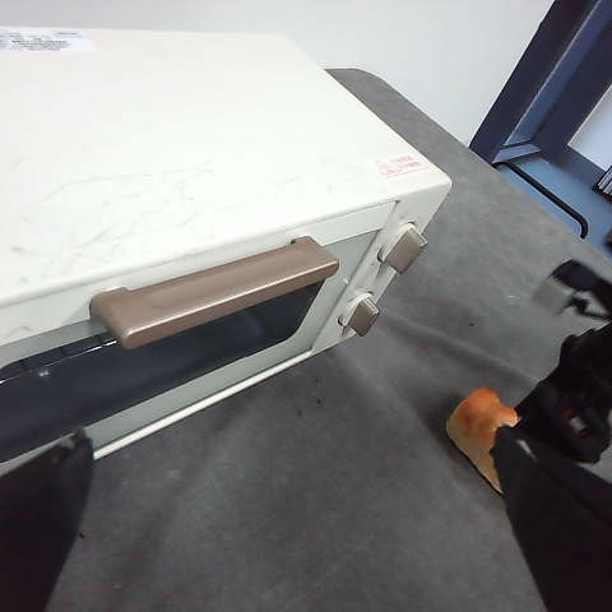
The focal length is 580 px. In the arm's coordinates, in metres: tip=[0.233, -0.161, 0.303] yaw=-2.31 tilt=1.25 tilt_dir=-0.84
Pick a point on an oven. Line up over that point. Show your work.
Oven: pixel (134, 167)
Going straight down, the gripper lands at: (225, 598)
Error right in the image ≈ -0.069 m
Error up in the image ≈ 0.198 m
Image right, in the arm's axes = (cos(yaw), sin(yaw)) = (cos(-2.31), sin(-2.31)) = (-0.674, -0.739)
Image up, in the arm's axes = (-sin(yaw), cos(yaw)) = (0.739, -0.674)
Move = error right · image right + error up · image up = -0.069 · (-0.674, -0.739) + 0.198 · (0.739, -0.674) = (0.193, -0.082) m
Goal = tip + move = (0.233, -0.161) + (0.193, -0.082) = (0.426, -0.243) m
Length of the move = √(0.193² + (-0.082)²) = 0.210 m
Lined up before moving (within 0.02 m)? 0.210 ≥ 0.02, so no
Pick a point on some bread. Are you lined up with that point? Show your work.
Bread: pixel (480, 435)
Going straight down, the gripper lands at: (225, 598)
Error right in the image ≈ 0.234 m
Error up in the image ≈ 0.232 m
Image right, in the arm's axes = (cos(yaw), sin(yaw)) = (cos(-2.31), sin(-2.31)) = (-0.674, -0.739)
Image up, in the arm's axes = (-sin(yaw), cos(yaw)) = (0.739, -0.674)
Move = error right · image right + error up · image up = 0.234 · (-0.674, -0.739) + 0.232 · (0.739, -0.674) = (0.014, -0.329) m
Goal = tip + move = (0.233, -0.161) + (0.014, -0.329) = (0.247, -0.490) m
Length of the move = √(0.014² + (-0.329)²) = 0.329 m
Lined up (within 0.02 m)? 0.329 ≥ 0.02, so no
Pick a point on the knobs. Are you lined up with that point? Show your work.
Knobs: pixel (364, 316)
Going straight down, the gripper lands at: (225, 598)
Error right in the image ≈ 0.111 m
Error up in the image ≈ 0.280 m
Image right, in the arm's axes = (cos(yaw), sin(yaw)) = (cos(-2.31), sin(-2.31)) = (-0.674, -0.739)
Image up, in the arm's axes = (-sin(yaw), cos(yaw)) = (0.739, -0.674)
Move = error right · image right + error up · image up = 0.111 · (-0.674, -0.739) + 0.280 · (0.739, -0.674) = (0.132, -0.271) m
Goal = tip + move = (0.233, -0.161) + (0.132, -0.271) = (0.365, -0.432) m
Length of the move = √(0.132² + (-0.271)²) = 0.301 m
Lined up (within 0.02 m)? 0.301 ≥ 0.02, so no
